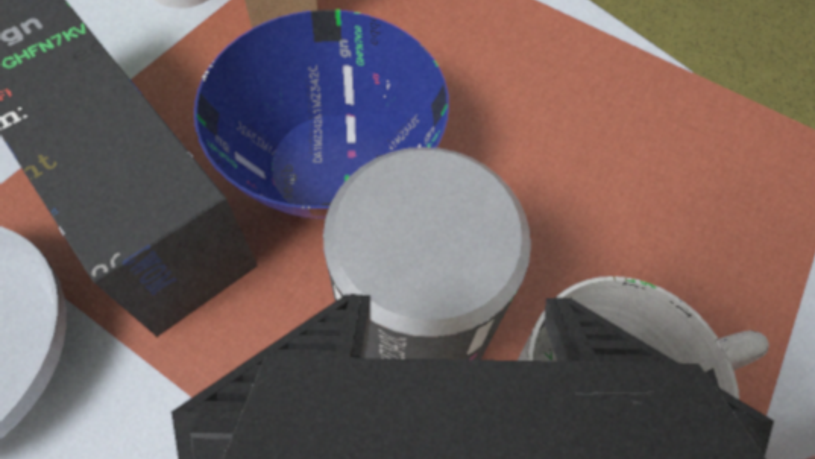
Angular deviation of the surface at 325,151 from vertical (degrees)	90
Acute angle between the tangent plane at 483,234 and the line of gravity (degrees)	90
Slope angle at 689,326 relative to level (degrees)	88
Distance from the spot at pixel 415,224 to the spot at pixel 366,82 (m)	0.16
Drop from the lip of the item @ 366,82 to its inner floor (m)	0.06
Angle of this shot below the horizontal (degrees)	64
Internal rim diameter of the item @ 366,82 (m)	0.12
